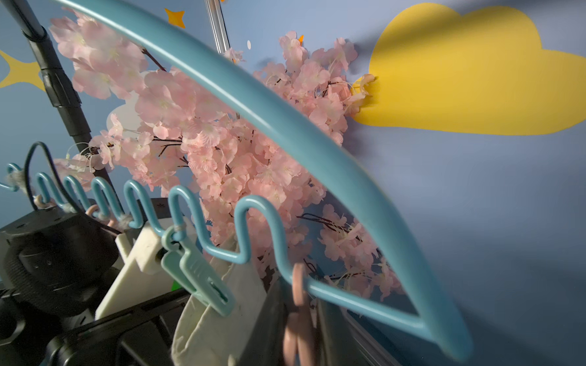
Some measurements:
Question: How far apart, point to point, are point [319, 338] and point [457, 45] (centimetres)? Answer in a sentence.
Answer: A straight line from point [319, 338] to point [457, 45] would be 27.8 cm long.

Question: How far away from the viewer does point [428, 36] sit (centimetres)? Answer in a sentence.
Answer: The depth of point [428, 36] is 23.5 cm.

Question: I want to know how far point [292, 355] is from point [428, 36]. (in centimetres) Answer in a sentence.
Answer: distance from point [292, 355] to point [428, 36] is roughly 29.9 cm

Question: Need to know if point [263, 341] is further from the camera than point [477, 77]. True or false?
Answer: False

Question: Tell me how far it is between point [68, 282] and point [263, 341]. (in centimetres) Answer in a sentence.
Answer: The distance of point [68, 282] from point [263, 341] is about 22.0 cm.

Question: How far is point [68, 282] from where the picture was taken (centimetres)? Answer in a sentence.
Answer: Point [68, 282] sits 19.1 cm from the camera.

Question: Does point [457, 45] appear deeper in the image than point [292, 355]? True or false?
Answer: True

